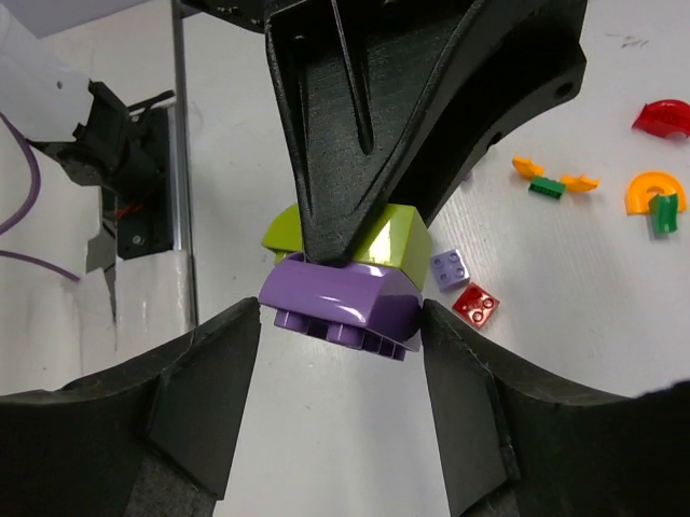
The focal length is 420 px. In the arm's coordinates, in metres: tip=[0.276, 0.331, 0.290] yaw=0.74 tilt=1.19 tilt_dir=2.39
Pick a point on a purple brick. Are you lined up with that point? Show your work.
Purple brick: at (449, 268)
Going straight down, the gripper lands at: (338, 308)
Offset right in the image ≈ 0.043 m
Offset up in the image ≈ 0.084 m
Image right, in the arm's axes = (cos(yaw), sin(yaw)) = (cos(0.74), sin(0.74)) = (0.738, 0.674)
Image up, in the arm's axes = (-sin(yaw), cos(yaw)) = (-0.674, 0.738)
Move = offset right × image right + offset up × image up = 0.043 × (0.738, 0.674) + 0.084 × (-0.674, 0.738) = (-0.025, 0.091) m
Target = tip + move = (0.276, 0.331) + (-0.025, 0.091) = (0.251, 0.422) m
Length of the move = √((-0.025)² + 0.091²) = 0.094 m
Lined up (within 0.02 m)? 0.094 ≥ 0.02, so no
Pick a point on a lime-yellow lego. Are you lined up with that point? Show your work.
Lime-yellow lego: at (396, 242)
Going straight down, the gripper lands at: (338, 308)
Offset right in the image ≈ 0.024 m
Offset up in the image ≈ 0.012 m
Image right, in the arm's axes = (cos(yaw), sin(yaw)) = (cos(0.74), sin(0.74)) = (0.738, 0.674)
Image up, in the arm's axes = (-sin(yaw), cos(yaw)) = (-0.674, 0.738)
Move = offset right × image right + offset up × image up = 0.024 × (0.738, 0.674) + 0.012 × (-0.674, 0.738) = (0.010, 0.025) m
Target = tip + move = (0.276, 0.331) + (0.010, 0.025) = (0.286, 0.356) m
Length of the move = √(0.010² + 0.025²) = 0.027 m
Lined up (within 0.02 m)? 0.027 ≥ 0.02, so no
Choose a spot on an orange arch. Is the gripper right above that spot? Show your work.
Orange arch: at (650, 183)
Going straight down, the gripper lands at: (338, 308)
Offset right in the image ≈ 0.235 m
Offset up in the image ≈ 0.161 m
Image right, in the arm's axes = (cos(yaw), sin(yaw)) = (cos(0.74), sin(0.74)) = (0.738, 0.674)
Image up, in the arm's axes = (-sin(yaw), cos(yaw)) = (-0.674, 0.738)
Move = offset right × image right + offset up × image up = 0.235 × (0.738, 0.674) + 0.161 × (-0.674, 0.738) = (0.065, 0.277) m
Target = tip + move = (0.276, 0.331) + (0.065, 0.277) = (0.341, 0.608) m
Length of the move = √(0.065² + 0.277²) = 0.285 m
Lined up (within 0.02 m)? 0.285 ≥ 0.02, so no
